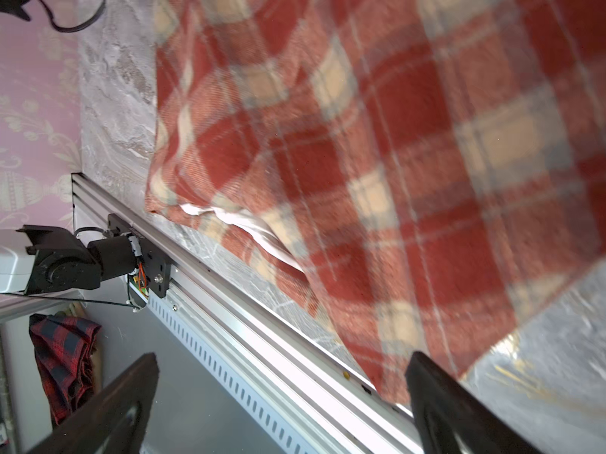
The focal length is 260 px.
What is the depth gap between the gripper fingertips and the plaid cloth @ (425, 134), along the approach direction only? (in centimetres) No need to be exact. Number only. 10
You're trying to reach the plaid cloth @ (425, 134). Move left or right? right
